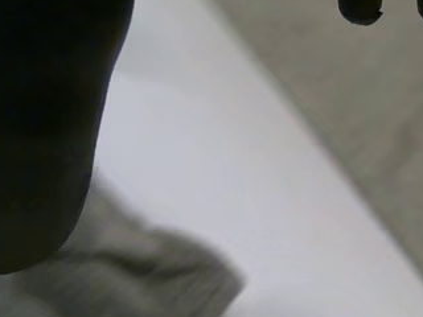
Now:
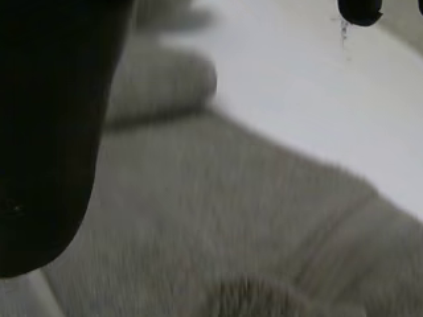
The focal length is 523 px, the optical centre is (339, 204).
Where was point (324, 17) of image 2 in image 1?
[228, 73]
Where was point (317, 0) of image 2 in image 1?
[228, 53]
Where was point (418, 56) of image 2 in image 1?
[303, 130]
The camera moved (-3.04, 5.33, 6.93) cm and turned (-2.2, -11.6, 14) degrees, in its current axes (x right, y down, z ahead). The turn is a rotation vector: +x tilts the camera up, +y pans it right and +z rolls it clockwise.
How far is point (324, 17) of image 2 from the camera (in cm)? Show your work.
Same point in image 1: (228, 73)
Lens distortion: small
With the camera's turn undone = (228, 73) rotated by (2.2, 11.6, -14) degrees = (304, 73)
Parallax in y = 73 - 17 = 56 px
Pixels from centre = 73 - 204 = -131 px
Depth = (focal length · move down - pixels from centre · move ahead) / parallax = (523 · 5.33 - (-131) · 6.93) / 56 = (2787.59 - (-907.83)) / 56 = 3695.42 / 56 = 66.0 cm
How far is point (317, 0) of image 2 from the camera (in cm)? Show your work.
Same point in image 1: (228, 53)
Lens distortion: small
With the camera's turn undone = (228, 53) rotated by (2.2, 11.6, -14) degrees = (299, 54)
Parallax in y = 54 - 0 = 54 px
Pixels from centre = 54 - 204 = -150 px
Depth = (focal length · move down - pixels from centre · move ahead) / parallax = (523 · 5.33 - (-150) · 6.93) / 54 = (2787.59 - (-1039.5)) / 54 = 3827.09 / 54 = 70.9 cm
